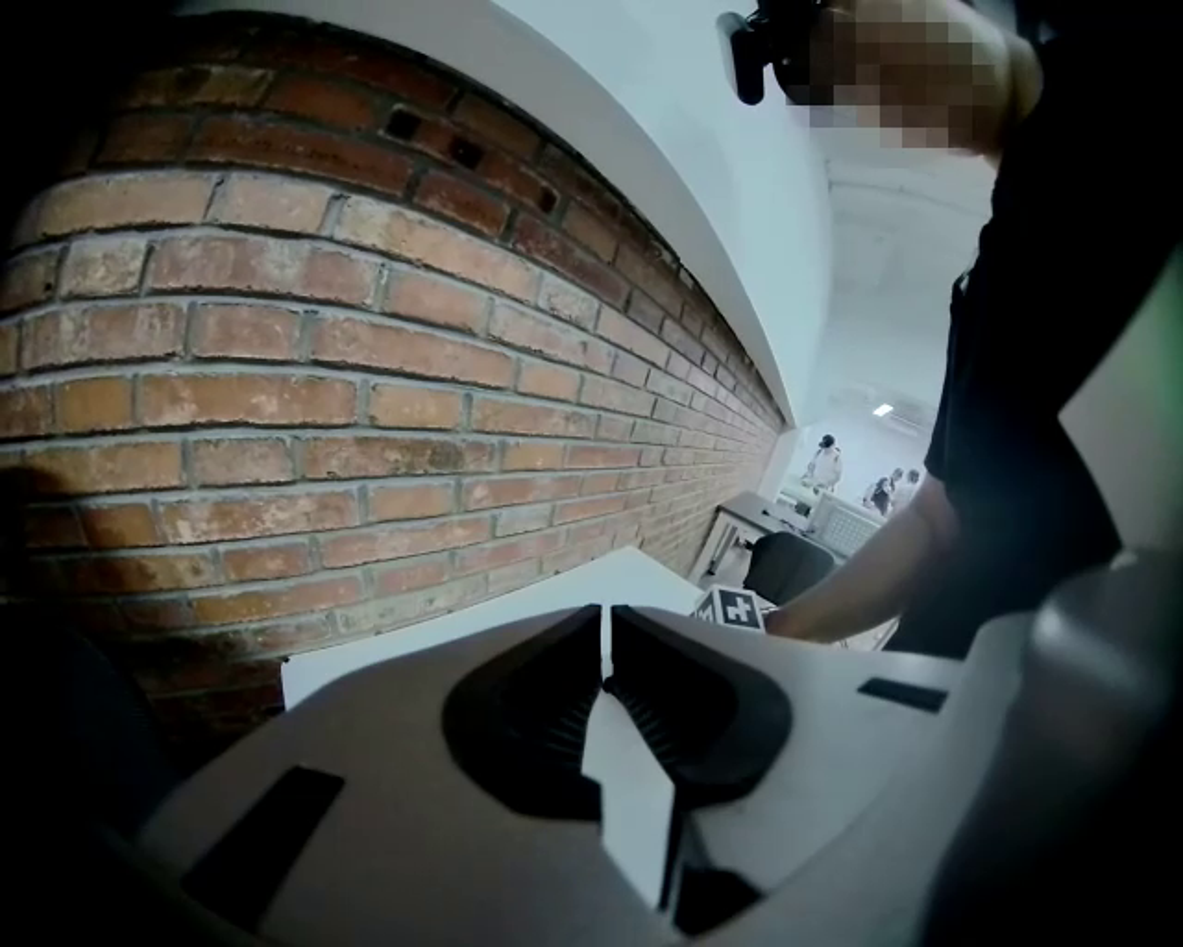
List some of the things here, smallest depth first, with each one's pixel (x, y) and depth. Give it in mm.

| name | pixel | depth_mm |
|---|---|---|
| black chair | [784, 565] | 1168 |
| grey desk | [751, 516] | 1422 |

